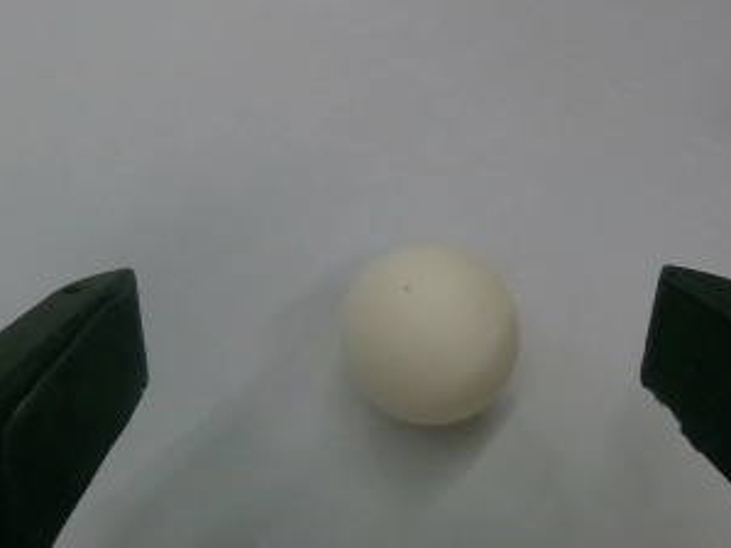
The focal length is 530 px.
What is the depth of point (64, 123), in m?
0.183
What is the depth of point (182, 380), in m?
0.129
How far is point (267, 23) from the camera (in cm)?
23.9
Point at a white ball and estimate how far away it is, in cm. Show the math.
Location: (431, 326)
Opposite edges: (430, 245), (430, 424)
Span in pixels = 424 - 245 = 179 px
True span ≈ 3.7 cm
Distance = focal length * true span / span in pixels = 530 * 3.7 / 179 = 11.0 cm
